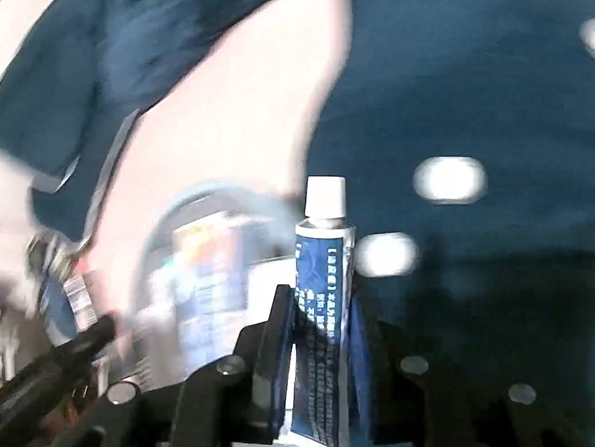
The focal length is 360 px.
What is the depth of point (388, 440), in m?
0.067
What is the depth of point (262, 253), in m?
0.222
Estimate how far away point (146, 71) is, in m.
0.567
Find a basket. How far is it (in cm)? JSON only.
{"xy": [166, 224], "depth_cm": 31.6}
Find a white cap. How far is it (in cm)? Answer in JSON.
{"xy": [326, 198], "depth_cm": 10.8}
